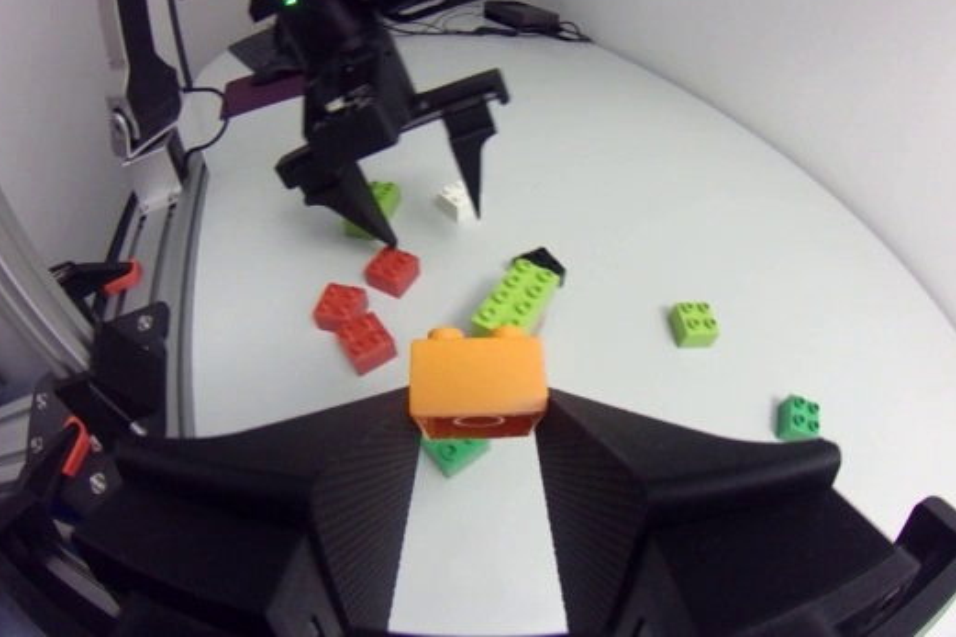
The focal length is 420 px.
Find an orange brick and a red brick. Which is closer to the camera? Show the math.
Orange brick: at (478, 395), depth ≈ 9.5 cm
Red brick: at (364, 336), depth ≈ 27.0 cm
Comparison: 9.5 < 27.0
Closer: orange brick
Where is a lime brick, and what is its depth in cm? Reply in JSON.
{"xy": [690, 318], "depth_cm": 29.2}
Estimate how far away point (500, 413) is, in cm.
9.4
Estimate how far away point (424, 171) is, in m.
0.444
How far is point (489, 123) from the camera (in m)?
0.240
